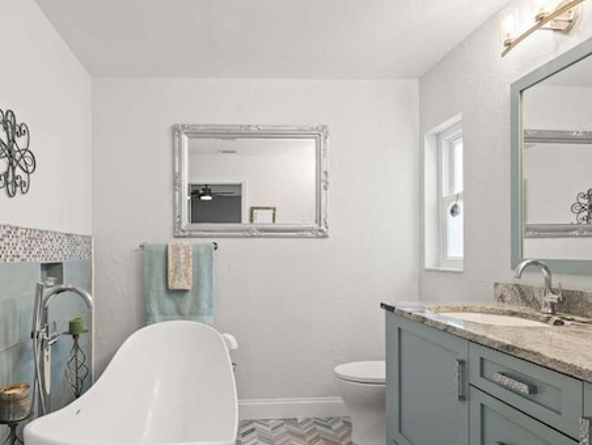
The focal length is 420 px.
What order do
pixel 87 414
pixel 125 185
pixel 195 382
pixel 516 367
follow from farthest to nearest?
pixel 125 185 → pixel 195 382 → pixel 87 414 → pixel 516 367

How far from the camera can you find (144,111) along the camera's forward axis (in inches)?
112

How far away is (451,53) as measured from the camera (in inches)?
108

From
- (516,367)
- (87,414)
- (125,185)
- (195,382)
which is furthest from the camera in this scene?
(125,185)

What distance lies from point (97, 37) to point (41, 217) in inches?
42.4

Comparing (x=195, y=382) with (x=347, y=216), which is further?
(x=347, y=216)

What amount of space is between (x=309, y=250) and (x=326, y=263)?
0.49 ft

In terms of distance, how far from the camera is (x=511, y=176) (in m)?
2.15

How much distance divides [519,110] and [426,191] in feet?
3.16

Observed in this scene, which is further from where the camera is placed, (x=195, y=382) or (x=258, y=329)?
(x=258, y=329)

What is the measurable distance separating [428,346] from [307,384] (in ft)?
4.81

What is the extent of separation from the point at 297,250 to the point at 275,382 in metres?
0.93

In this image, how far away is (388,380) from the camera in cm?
202

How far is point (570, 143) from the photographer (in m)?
1.84

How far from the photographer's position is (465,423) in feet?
4.51

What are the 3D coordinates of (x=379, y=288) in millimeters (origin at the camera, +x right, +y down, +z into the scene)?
(569, 468, 3014)

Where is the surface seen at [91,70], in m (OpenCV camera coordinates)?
(-1.35, -1.00, 2.69)

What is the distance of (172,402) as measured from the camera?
7.34ft

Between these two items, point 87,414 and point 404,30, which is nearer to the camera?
point 87,414

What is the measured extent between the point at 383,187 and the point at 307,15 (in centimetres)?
129

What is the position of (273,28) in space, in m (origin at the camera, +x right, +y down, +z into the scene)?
(-0.13, -1.03, 2.32)

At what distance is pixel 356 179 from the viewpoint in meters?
3.04

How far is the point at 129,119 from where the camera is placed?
281cm
